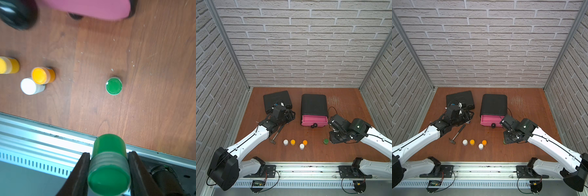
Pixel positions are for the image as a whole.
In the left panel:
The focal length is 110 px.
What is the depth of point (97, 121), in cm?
27.3
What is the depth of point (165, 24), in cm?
21.8
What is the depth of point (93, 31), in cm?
23.1
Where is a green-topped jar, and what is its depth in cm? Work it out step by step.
Location: (109, 181)
Endpoints: (89, 164), (128, 164)
Apparent size = 128 - 89 = 39 px
Physical size ≈ 2.6 cm
Depth = focal length · physical size / apparent size = 110 · 2.6 / 39 = 7.3 cm
